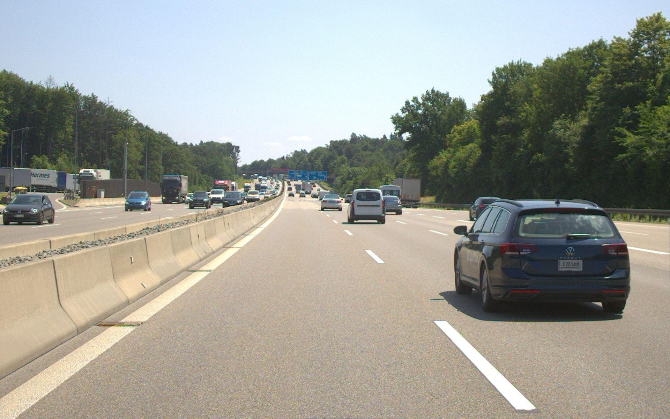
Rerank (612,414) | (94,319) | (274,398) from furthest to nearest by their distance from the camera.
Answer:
(94,319), (274,398), (612,414)

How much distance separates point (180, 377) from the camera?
33.2ft

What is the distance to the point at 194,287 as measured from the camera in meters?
19.7

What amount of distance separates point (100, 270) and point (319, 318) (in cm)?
276

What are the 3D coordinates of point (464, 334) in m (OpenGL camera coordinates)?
(1.44, -1.40, -13.04)

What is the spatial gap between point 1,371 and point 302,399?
2.46 m

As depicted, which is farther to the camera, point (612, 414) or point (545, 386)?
point (545, 386)

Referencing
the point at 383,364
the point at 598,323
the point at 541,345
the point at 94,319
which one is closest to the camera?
the point at 383,364

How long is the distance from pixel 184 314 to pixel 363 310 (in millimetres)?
2373

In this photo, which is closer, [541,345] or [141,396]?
[141,396]

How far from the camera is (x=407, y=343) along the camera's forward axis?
1242 cm

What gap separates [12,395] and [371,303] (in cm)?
828

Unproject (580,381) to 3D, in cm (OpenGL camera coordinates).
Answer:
(204, -144, -983)

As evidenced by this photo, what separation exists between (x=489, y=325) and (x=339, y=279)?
7.66 meters

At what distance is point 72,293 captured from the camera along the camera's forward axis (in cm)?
1301

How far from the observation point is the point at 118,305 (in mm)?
14893

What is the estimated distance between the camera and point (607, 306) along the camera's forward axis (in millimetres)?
13052

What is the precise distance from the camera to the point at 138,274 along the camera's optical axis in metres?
17.5

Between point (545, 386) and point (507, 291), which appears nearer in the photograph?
point (545, 386)

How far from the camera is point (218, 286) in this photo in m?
19.7

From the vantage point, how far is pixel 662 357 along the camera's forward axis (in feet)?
37.1

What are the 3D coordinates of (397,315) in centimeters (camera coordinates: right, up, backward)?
(82, -139, -1522)

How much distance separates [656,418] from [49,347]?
220 inches
